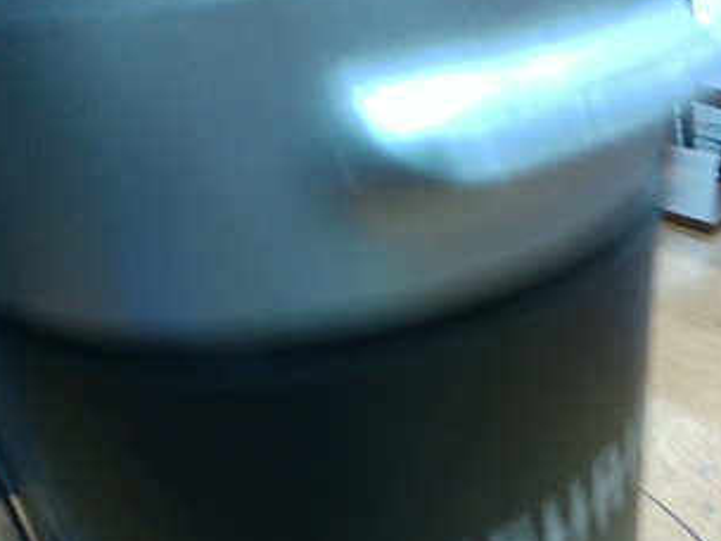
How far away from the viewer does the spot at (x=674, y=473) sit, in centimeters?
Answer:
~42.5 centimeters.
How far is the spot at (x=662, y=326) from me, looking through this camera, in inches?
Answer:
~22.0 inches.
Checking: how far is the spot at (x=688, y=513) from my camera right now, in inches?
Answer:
~15.7 inches.
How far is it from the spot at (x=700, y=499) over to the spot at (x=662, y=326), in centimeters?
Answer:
~18.0 centimeters.
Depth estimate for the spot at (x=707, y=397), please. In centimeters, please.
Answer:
~48.1 centimeters.
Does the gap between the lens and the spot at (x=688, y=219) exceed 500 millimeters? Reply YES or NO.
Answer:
YES.
